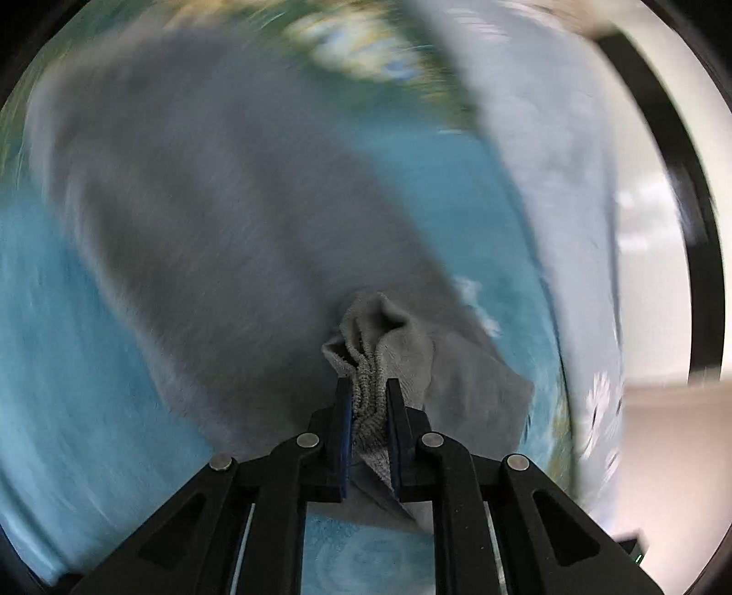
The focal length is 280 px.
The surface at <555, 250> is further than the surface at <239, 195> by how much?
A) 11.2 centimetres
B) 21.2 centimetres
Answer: B
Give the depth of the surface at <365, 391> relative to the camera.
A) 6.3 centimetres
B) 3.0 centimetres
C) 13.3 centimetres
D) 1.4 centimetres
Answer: C
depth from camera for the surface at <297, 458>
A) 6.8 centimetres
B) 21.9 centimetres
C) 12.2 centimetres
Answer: A
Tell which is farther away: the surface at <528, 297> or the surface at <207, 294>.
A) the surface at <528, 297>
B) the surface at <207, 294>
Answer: A
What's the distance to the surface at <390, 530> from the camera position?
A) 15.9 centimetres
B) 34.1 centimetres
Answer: A
